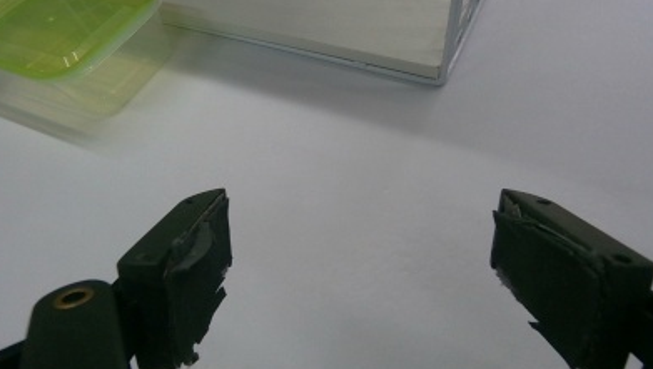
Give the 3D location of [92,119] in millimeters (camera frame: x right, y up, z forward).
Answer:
(-174, 48, 270)

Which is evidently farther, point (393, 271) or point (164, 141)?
point (164, 141)

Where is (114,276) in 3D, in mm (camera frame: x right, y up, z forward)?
(-117, -51, 198)

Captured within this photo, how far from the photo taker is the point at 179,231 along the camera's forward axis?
77 millimetres

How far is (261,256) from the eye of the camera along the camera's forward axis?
19.2cm

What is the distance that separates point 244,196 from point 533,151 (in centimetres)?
16.7

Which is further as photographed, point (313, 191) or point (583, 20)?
point (583, 20)

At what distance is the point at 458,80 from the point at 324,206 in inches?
4.87

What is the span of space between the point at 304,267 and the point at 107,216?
13.0 cm

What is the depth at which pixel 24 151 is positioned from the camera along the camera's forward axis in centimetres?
26.2

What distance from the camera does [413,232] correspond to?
18.6 cm

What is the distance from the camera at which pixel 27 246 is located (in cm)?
21.7

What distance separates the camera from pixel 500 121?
216mm

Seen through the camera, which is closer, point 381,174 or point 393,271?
point 393,271

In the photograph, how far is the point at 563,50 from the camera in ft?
0.78

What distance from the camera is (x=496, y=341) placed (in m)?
0.15

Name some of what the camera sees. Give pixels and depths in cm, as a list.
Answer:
- green container [62,30]: 25.7 cm

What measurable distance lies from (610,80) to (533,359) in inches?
6.96
